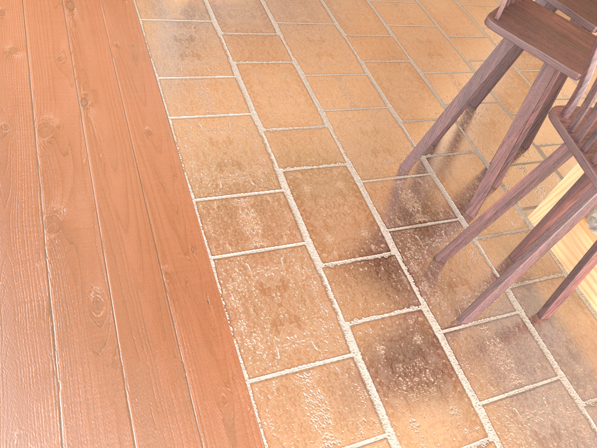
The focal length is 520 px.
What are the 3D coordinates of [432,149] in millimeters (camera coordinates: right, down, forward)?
(729, -403, 2805)

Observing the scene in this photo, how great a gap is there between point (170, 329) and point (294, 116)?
1356mm

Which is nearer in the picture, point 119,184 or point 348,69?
point 119,184

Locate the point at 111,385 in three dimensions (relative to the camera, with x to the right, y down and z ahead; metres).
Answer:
(-0.60, 0.52, 1.66)

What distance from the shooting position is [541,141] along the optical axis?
10.2 ft

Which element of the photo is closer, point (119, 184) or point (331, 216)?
point (119, 184)

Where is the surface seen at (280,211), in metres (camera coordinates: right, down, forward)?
(-0.08, -0.06, 2.28)

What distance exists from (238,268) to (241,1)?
2.02 meters

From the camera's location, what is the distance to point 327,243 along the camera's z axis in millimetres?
2227

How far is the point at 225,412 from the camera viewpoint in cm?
169

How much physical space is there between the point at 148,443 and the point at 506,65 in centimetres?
258

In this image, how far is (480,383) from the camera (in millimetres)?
1981

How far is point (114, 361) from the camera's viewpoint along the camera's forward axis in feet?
5.59

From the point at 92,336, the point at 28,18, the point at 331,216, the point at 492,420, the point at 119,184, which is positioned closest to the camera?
the point at 92,336

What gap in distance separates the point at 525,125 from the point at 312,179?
0.95 m

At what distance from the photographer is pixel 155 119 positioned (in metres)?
2.45

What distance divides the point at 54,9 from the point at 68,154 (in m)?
1.10

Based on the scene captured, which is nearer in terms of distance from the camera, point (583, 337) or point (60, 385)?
point (60, 385)

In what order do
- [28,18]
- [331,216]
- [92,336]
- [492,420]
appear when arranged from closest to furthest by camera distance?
[92,336], [492,420], [331,216], [28,18]

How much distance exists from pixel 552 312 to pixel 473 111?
1397 millimetres

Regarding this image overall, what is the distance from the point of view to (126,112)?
2428mm

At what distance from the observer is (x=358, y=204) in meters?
2.42

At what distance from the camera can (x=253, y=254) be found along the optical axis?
2101 mm
